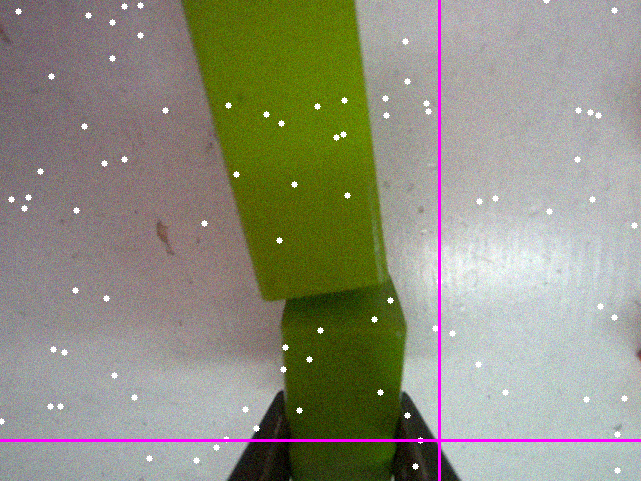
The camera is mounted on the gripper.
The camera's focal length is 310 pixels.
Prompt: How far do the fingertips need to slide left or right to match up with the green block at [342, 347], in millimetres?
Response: Roughly 1 millimetre to the right.

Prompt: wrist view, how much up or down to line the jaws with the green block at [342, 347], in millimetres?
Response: 35 millimetres up in the tool frame.

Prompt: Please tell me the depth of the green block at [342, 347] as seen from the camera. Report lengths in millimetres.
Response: Depth: 71 millimetres.

